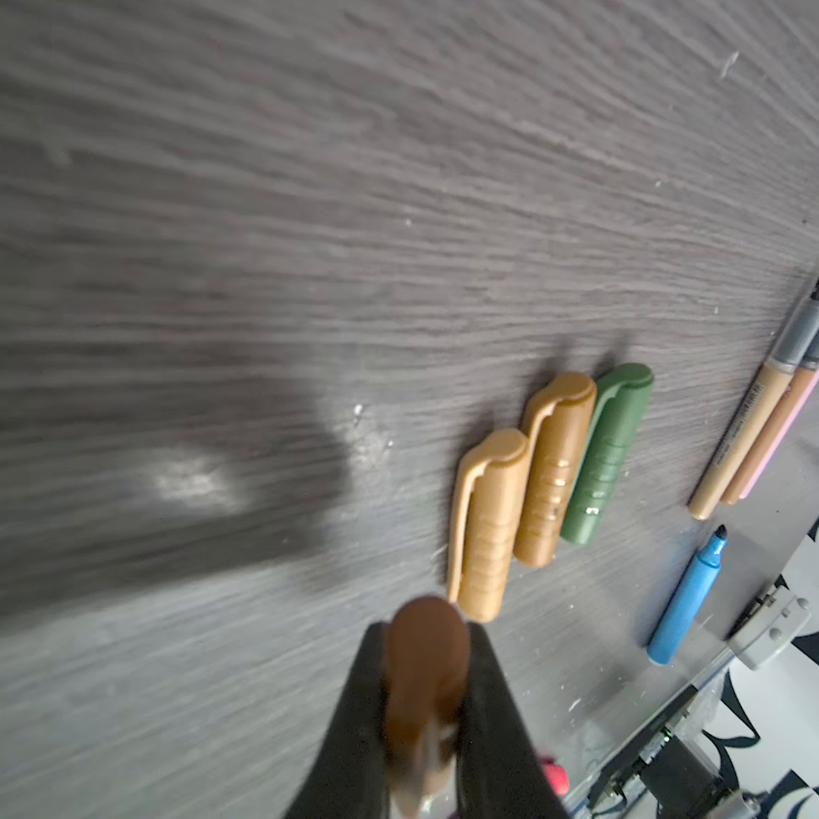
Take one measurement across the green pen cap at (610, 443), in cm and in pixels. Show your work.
True size ≈ 5.7 cm
Edge pixels: (587, 542), (630, 363)
Size in pixels = √((630 - 587)² + (542 - 363)²) = 184 px
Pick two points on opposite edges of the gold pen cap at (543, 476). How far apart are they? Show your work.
True size ≈ 5.6 cm
Edge pixels: (525, 563), (567, 372)
Size in pixels = √((567 - 525)² + (563 - 372)²) = 196 px
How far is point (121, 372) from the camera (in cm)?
6.3
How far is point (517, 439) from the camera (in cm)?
11.1
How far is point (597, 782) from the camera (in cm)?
49.0
